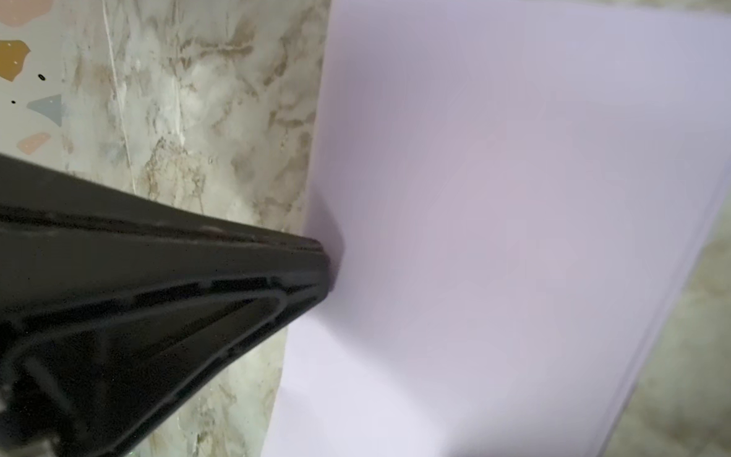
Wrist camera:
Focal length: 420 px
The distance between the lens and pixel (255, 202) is 168 millimeters.
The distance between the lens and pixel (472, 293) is 86 millimeters.
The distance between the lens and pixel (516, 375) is 77 millimeters.
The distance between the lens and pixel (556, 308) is 71 millimeters.
